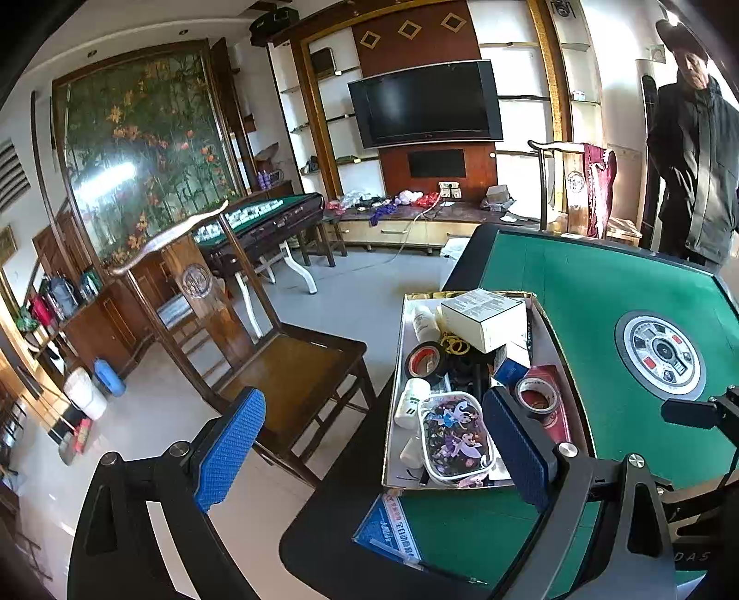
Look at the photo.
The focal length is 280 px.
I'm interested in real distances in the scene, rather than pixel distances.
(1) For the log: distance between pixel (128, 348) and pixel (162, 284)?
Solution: 0.62 m
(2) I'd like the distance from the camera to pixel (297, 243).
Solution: 2.64 m
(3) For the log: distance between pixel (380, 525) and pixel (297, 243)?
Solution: 2.67 m
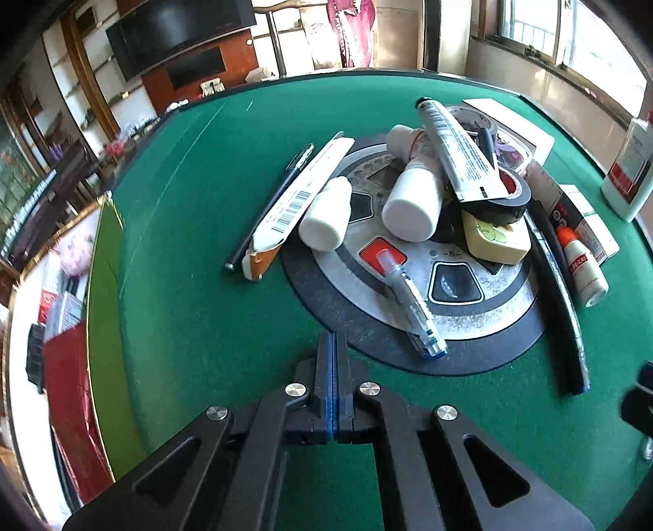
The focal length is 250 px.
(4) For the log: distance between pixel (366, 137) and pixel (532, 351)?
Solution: 0.23 m
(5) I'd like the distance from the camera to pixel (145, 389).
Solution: 0.12 m
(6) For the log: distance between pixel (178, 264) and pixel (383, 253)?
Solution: 0.15 m
